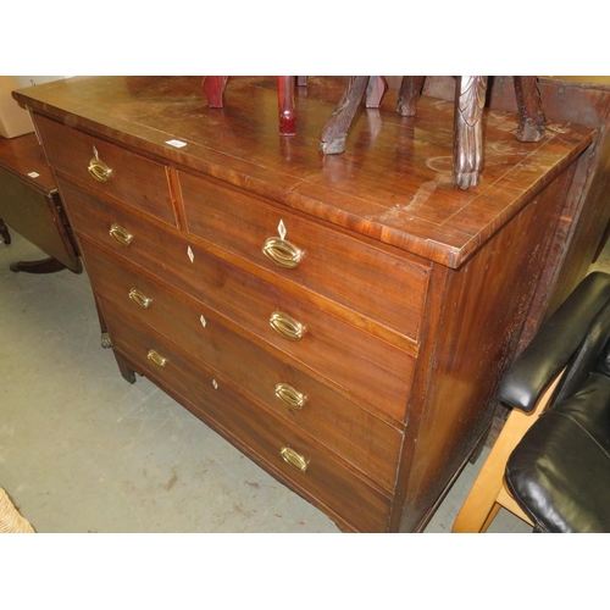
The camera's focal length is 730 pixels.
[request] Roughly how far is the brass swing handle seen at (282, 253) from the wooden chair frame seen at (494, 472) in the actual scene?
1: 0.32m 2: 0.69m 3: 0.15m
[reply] 2
